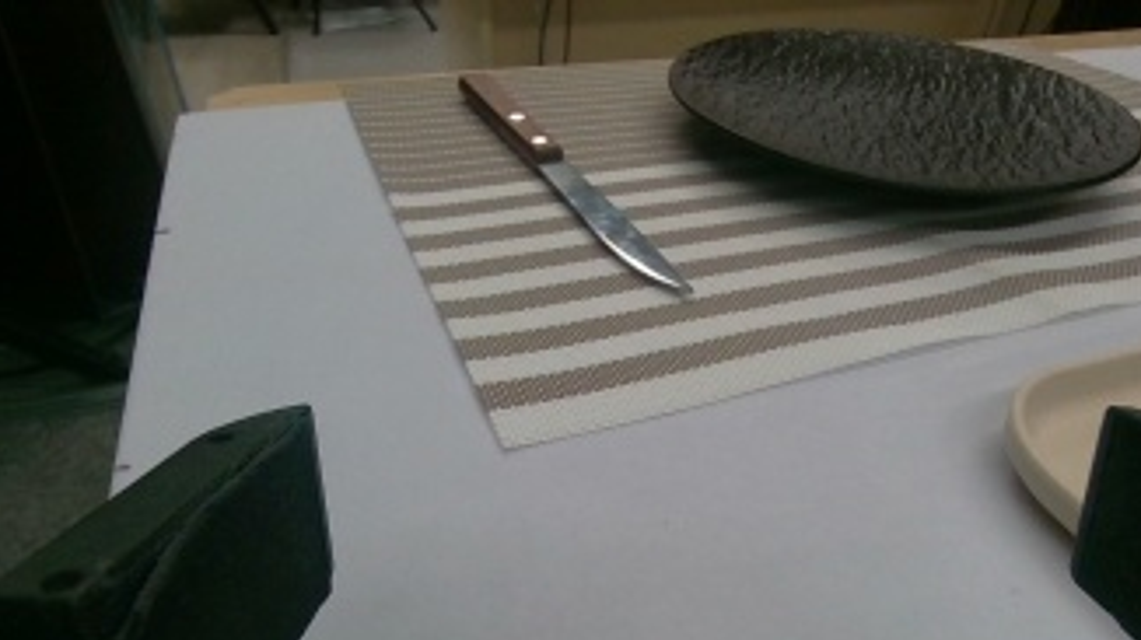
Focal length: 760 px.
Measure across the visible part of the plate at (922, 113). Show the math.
Physical size ≈ 20.2 cm
Edge pixels: (674, 66), (1138, 158)
Size in the image = √((1138 - 674)² + (158 - 66)²) = 473 px
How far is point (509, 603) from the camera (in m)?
0.157
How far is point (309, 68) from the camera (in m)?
2.393
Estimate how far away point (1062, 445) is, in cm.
19.7
